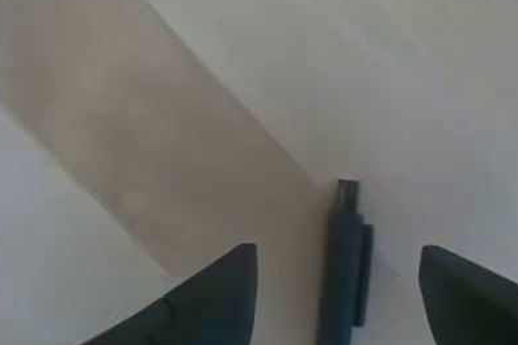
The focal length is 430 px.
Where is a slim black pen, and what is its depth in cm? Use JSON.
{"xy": [338, 316], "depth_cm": 12.1}
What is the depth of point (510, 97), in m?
0.122
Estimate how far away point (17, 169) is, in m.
0.117
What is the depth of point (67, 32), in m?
0.114
